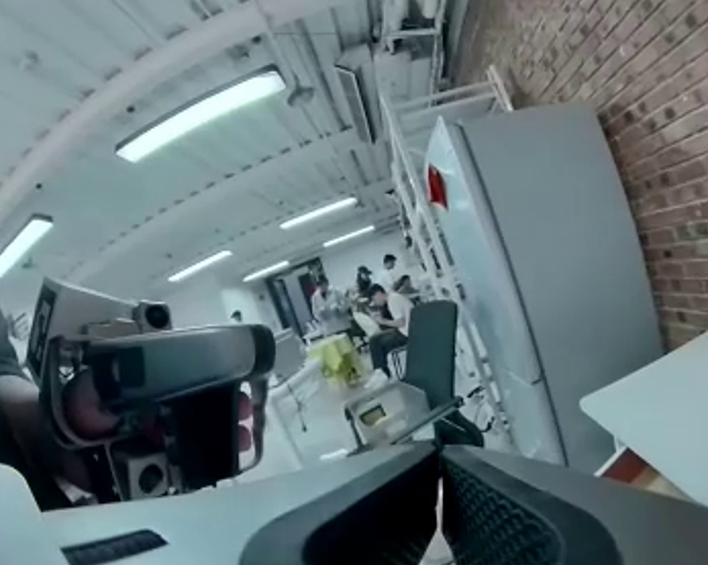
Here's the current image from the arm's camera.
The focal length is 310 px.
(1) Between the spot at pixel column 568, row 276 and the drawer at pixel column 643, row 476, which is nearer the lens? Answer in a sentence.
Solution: Of the drawer at pixel column 643, row 476 and the spot at pixel column 568, row 276, the shallower in depth is the drawer at pixel column 643, row 476.
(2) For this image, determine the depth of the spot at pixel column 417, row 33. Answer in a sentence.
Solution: Judging by eye, the spot at pixel column 417, row 33 is 1.62 m from the camera.
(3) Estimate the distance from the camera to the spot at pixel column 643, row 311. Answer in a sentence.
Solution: Looking through the camera, the spot at pixel column 643, row 311 is about 0.73 m away.
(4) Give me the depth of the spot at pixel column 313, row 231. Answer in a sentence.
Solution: Measured from the camera, the spot at pixel column 313, row 231 is 3.92 m away.
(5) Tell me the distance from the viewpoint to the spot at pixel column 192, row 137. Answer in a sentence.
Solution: The distance from the camera to the spot at pixel column 192, row 137 is 2.58 m.
